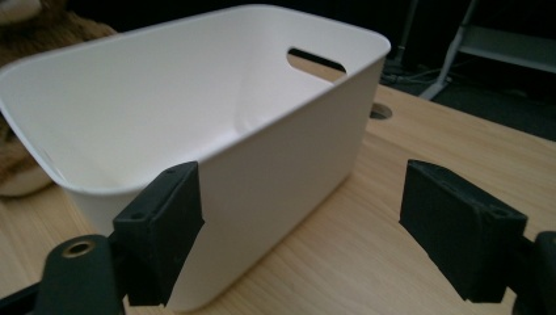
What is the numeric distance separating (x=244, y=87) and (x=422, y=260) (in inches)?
10.64

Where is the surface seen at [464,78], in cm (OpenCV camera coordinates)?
(124.5, -52.5, 188.0)

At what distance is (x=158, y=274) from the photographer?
0.064m

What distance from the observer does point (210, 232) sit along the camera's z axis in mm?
167

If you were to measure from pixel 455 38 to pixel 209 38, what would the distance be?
1801 millimetres

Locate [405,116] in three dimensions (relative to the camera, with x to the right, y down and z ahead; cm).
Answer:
(18.8, -6.0, 41.6)

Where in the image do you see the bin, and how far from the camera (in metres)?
[197,112], 0.330 metres

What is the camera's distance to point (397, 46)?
2070mm

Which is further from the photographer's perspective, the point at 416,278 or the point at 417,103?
the point at 417,103

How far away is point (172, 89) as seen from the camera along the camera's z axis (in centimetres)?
29.9

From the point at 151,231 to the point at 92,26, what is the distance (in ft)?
1.350

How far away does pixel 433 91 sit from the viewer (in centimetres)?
172.7

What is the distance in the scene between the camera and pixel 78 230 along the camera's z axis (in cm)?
26.5

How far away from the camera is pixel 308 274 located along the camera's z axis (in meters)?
0.238

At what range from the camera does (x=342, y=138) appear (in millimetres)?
244

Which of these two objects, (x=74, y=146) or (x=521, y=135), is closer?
(x=74, y=146)

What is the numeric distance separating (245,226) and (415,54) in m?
2.141

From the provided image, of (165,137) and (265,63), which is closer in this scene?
(165,137)
